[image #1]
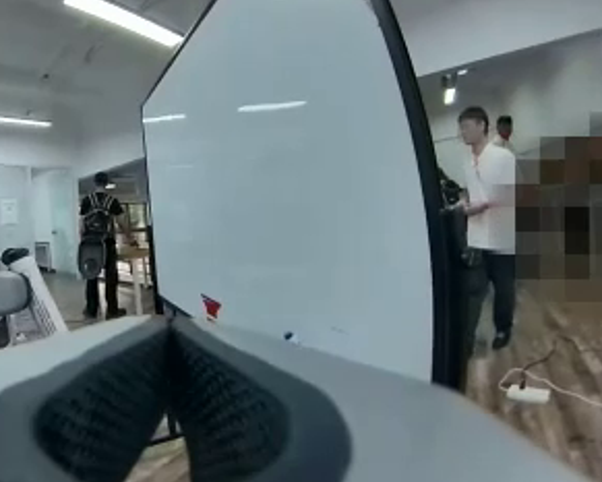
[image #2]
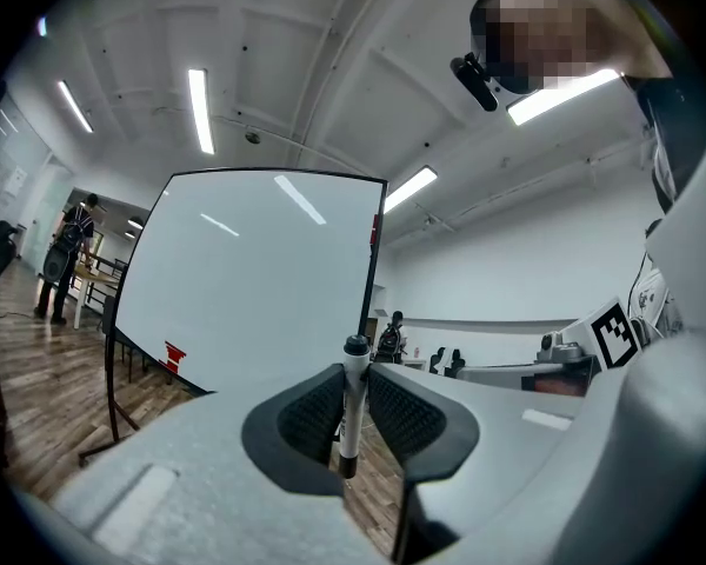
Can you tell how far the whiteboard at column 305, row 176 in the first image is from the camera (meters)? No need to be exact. 0.6 meters
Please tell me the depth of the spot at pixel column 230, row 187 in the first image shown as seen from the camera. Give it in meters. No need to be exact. 0.7 meters
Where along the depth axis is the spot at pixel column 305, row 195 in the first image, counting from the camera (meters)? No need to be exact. 0.6 meters
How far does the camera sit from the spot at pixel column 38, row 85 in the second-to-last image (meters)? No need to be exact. 3.4 meters
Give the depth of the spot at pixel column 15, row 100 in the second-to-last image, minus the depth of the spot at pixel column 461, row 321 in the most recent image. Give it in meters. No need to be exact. 0.6 meters
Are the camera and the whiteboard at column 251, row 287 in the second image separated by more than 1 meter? Nope
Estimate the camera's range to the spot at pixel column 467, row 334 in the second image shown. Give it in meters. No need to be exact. 2.5 meters
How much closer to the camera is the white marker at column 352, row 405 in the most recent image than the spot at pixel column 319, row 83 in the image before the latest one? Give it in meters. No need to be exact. 0.4 meters
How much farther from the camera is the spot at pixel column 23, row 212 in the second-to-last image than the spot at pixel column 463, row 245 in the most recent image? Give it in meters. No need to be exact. 0.7 meters
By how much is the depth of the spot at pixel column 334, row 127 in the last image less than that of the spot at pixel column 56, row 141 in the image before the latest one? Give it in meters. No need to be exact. 2.0 meters
